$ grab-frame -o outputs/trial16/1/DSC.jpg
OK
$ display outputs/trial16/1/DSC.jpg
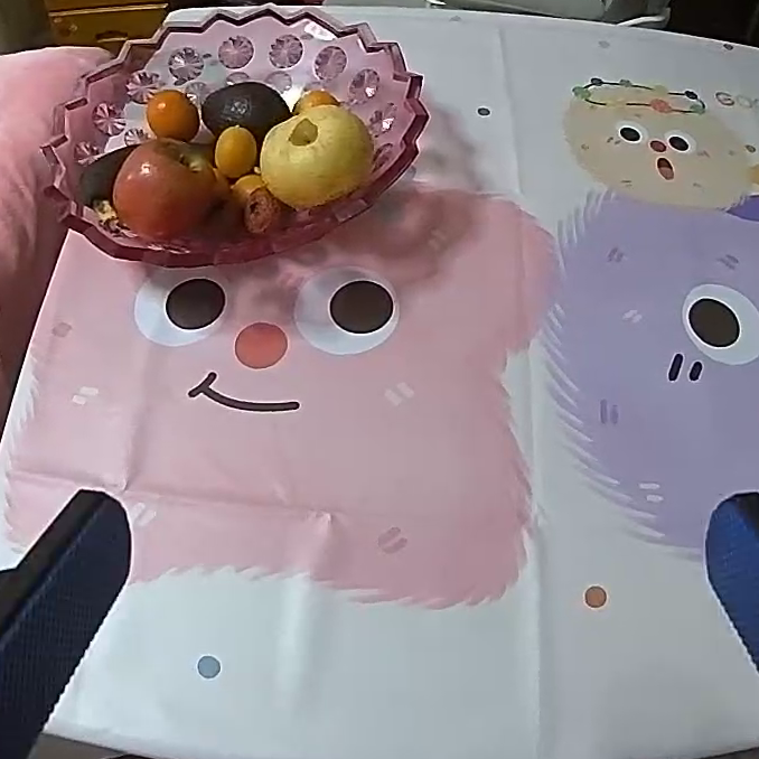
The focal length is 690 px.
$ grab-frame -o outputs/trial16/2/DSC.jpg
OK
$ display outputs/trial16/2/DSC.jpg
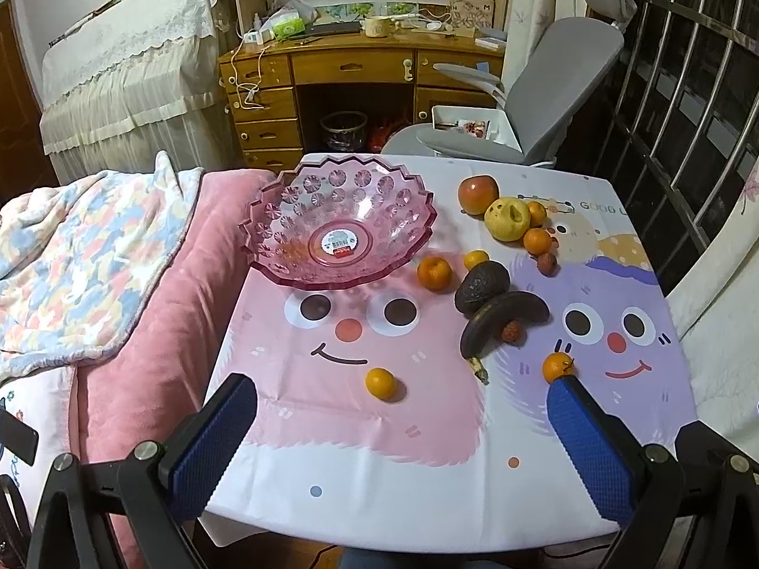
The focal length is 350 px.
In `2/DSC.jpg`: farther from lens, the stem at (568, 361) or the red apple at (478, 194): red apple
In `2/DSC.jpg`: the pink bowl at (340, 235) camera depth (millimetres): 530
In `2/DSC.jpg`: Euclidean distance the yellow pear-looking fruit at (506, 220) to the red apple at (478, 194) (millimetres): 68
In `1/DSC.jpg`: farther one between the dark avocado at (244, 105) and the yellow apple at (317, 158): dark avocado
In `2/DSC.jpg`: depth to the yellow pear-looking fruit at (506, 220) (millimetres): 490
